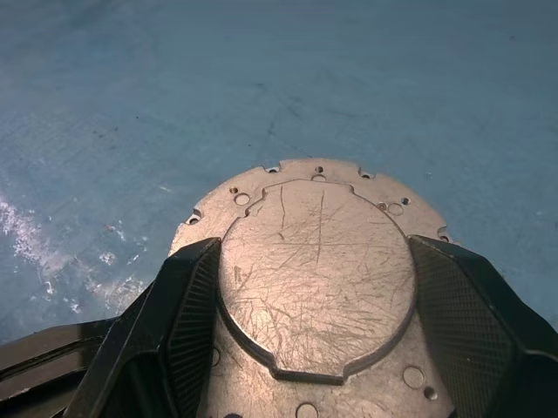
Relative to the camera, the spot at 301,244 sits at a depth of 102 mm.
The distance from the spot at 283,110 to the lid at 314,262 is 174 mm.
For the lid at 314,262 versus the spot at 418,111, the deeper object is the spot at 418,111.
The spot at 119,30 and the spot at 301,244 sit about 358 mm from each other.
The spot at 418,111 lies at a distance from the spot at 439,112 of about 13 mm.
